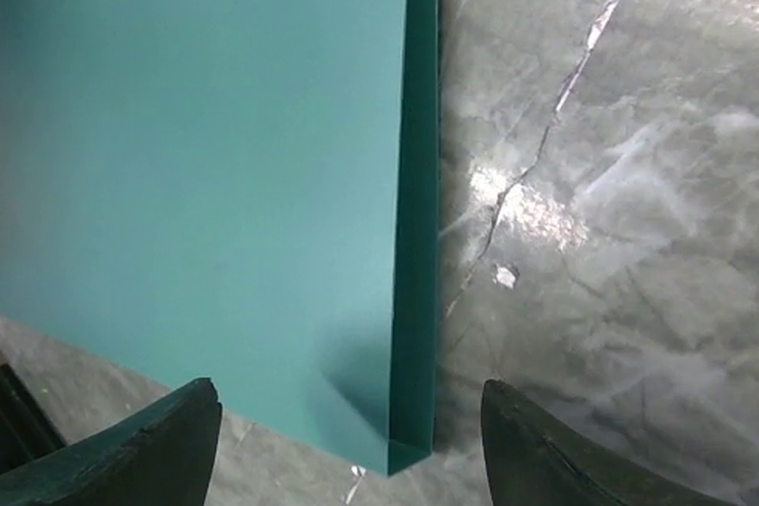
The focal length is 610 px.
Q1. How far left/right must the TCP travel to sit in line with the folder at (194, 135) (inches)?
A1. Around 2.0 inches to the left.

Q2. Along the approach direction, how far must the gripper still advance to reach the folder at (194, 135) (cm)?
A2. Estimated 8.4 centimetres.

